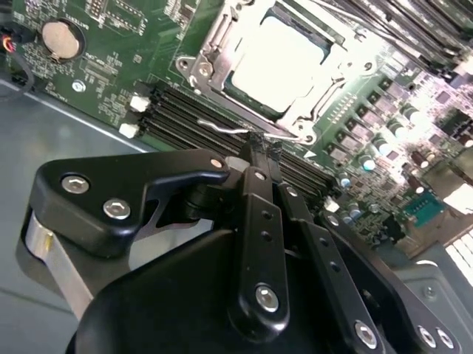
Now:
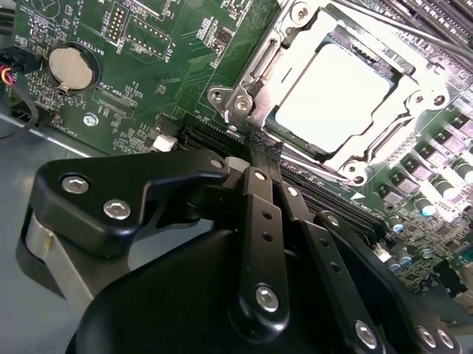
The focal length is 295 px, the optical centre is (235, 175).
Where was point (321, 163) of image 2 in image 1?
[274, 122]
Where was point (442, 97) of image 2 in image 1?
[370, 64]
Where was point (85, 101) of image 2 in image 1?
[74, 70]
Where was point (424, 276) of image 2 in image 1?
[376, 231]
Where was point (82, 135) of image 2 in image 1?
[72, 100]
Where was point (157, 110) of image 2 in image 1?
[135, 77]
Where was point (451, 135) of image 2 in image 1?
[380, 96]
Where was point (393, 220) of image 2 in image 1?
[342, 176]
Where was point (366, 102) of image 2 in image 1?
[306, 68]
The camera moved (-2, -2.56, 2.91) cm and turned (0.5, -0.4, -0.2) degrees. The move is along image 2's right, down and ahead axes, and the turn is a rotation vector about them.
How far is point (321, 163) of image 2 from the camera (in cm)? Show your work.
Same point in image 1: (274, 122)
Lens distortion: small
Without the rotation = (274, 122) rotated by (-0.5, 0.4, 0.2) degrees = (276, 125)
Shift in x = 276 - 321 = -45 px
Pixels from centre = 276 - 235 = 41 px
Depth = (focal length * move right - pixels from centre * move ahead) / shift = (295 * (-2) - 41 * 2.91) / (-45) = (-590 - 119.31) / (-45) = -709.31 / (-45) = 15.8 cm
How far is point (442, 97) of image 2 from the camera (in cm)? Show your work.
Same point in image 1: (370, 64)
Lens distortion: small
Without the rotation = (370, 64) rotated by (-0.5, 0.4, 0.2) degrees = (372, 67)
Shift in x = 372 - 442 = -70 px
Pixels from centre = 372 - 235 = 137 px
Depth = (focal length * move right - pixels from centre * move ahead) / shift = (295 * (-2) - 137 * 2.91) / (-70) = (-590 - 398.67) / (-70) = -988.67 / (-70) = 14.1 cm
